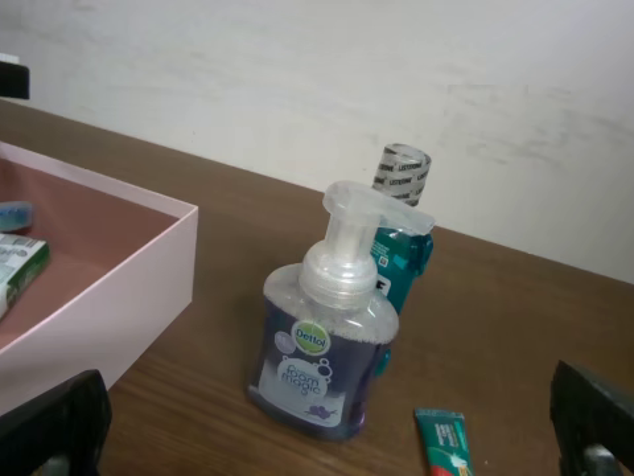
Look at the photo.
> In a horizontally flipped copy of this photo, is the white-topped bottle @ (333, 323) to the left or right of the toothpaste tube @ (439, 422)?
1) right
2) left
1
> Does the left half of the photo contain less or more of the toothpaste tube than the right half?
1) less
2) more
1
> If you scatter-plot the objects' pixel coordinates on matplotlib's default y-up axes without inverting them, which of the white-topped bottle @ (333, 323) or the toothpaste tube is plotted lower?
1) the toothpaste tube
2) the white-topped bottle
2
